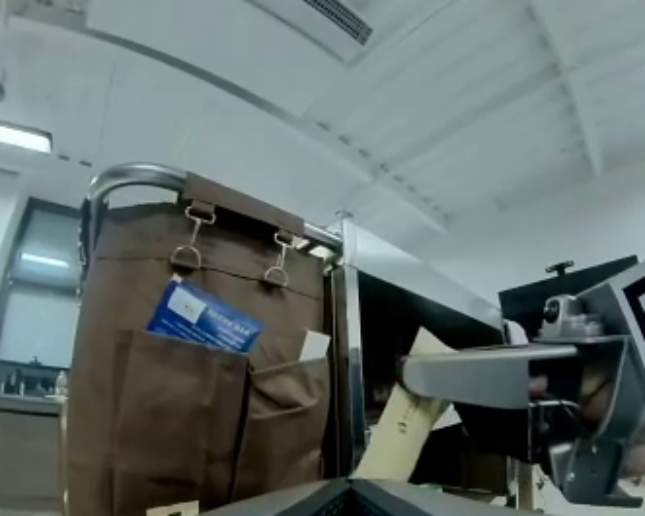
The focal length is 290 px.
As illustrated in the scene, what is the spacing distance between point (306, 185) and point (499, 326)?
8.427 feet

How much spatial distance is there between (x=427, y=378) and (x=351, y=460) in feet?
0.749

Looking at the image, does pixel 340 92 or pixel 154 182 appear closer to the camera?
pixel 154 182

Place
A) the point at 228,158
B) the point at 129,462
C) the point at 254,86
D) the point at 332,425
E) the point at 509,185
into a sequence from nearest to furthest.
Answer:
the point at 129,462 < the point at 332,425 < the point at 254,86 < the point at 228,158 < the point at 509,185

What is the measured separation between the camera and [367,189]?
324.5 centimetres

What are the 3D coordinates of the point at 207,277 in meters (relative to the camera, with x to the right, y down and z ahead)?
(-0.124, 0.018, 0.314)

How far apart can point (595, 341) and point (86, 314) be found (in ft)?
1.326

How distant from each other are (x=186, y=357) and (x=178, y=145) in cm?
270.2

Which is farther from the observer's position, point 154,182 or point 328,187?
point 328,187

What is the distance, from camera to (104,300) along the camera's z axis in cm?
26.1

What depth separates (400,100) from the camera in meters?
2.421

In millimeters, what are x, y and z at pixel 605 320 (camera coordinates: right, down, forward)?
(161, 26, 122)

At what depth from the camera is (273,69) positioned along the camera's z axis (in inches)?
74.81

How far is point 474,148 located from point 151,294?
325.0cm

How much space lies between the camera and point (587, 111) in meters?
1.979

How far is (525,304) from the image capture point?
2.622m

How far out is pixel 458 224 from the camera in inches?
152.92

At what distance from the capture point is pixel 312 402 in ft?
0.907

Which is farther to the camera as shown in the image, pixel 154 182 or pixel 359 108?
pixel 359 108

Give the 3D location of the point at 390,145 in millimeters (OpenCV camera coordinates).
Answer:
(647, -1136, 2890)

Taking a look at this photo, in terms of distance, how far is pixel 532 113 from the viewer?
2280 millimetres

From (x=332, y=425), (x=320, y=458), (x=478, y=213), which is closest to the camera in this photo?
(x=320, y=458)

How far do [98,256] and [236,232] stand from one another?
0.155 m
